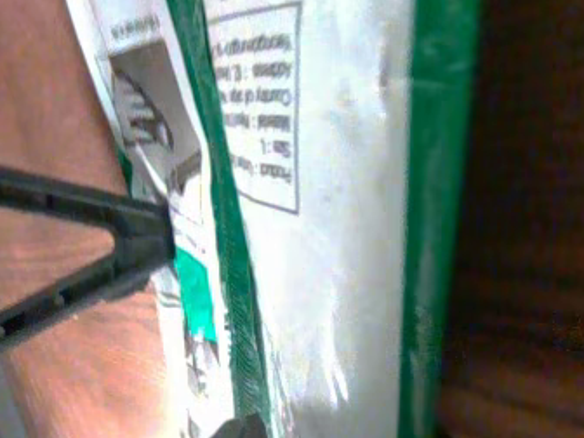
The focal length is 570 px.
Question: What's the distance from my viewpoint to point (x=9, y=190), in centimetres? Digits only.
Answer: 14

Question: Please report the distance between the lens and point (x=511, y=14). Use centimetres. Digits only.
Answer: 7

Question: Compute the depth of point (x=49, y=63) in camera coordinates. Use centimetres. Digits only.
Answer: 21

